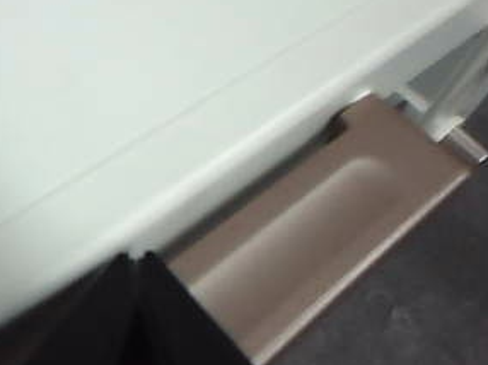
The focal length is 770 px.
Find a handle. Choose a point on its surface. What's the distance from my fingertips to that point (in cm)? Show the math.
Where the fingertips would meet: pixel (143, 273), depth ≈ 12.3 cm
Handle: pixel (328, 215), depth ≈ 14.7 cm
Ahead = object depth - fingertip depth = 14.7 - 12.3 = 2.4 cm
Right of the fingertips ≈ 3.5 cm
Down from the fingertips ≈ -0.5 cm
Straight-line distance = √(ahead² + right² + down²) = √(2.4² + 3.5² + (-0.5)²) = 4.3 cm
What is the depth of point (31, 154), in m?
0.13
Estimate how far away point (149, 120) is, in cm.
13.9
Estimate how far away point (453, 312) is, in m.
0.36
